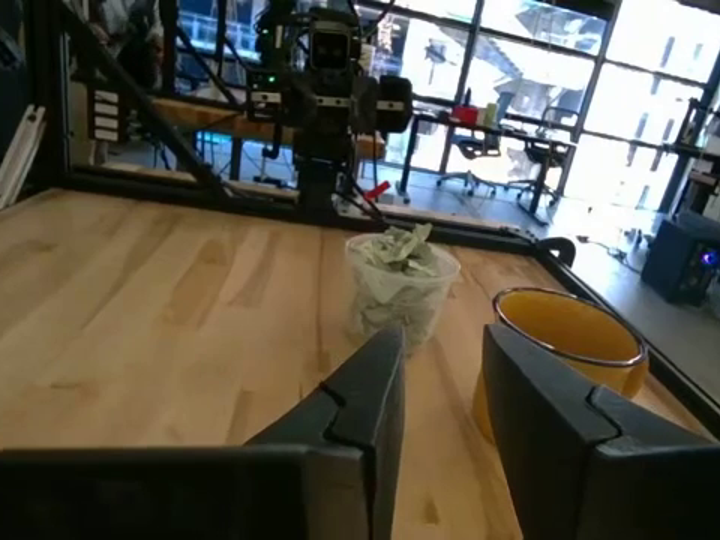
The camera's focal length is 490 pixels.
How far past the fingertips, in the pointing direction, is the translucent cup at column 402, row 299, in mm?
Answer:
285
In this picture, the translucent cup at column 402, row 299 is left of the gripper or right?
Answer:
left
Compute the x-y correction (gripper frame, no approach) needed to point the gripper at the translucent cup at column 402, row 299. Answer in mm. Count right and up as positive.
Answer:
-15, -115
